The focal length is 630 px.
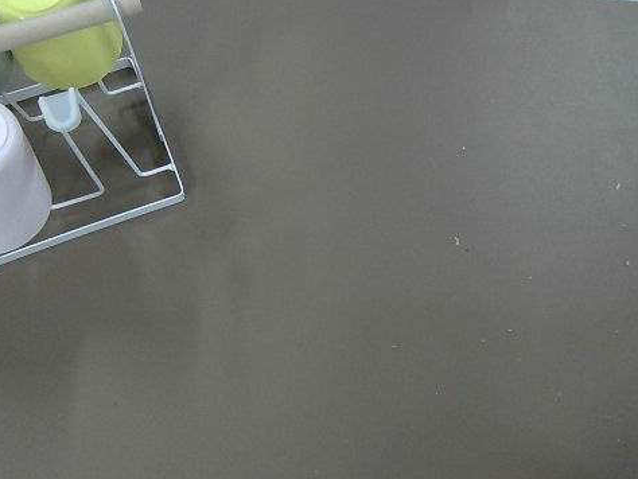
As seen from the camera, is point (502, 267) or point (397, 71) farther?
point (397, 71)

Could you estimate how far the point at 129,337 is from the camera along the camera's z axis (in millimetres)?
494

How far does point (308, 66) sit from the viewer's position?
579 millimetres

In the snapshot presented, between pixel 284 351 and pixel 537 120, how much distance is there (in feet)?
1.060

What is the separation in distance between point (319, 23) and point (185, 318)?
0.304 meters

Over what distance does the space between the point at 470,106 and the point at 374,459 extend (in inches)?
12.84

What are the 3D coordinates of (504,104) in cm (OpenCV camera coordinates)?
(17.7, -12.9, 59.0)

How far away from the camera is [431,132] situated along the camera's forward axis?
1.879 feet

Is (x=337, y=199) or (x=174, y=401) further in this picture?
(x=337, y=199)

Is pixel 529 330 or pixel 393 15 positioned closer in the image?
pixel 529 330

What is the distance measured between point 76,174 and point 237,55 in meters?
0.178

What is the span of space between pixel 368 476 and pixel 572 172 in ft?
1.077

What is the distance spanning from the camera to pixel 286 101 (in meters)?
0.565

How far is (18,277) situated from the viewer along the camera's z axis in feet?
1.629

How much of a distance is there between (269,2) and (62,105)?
0.257 m

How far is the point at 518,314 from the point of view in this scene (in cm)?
53.3

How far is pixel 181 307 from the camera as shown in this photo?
505mm

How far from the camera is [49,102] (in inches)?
16.28

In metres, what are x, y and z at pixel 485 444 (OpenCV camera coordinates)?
(0.132, 0.163, 0.500)

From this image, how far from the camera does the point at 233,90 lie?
1.846 feet

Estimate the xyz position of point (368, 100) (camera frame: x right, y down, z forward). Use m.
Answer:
(0.046, -0.129, 0.575)

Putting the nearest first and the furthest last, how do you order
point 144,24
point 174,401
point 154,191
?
1. point 174,401
2. point 154,191
3. point 144,24

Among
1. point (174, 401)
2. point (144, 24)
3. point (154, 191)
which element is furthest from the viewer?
point (144, 24)
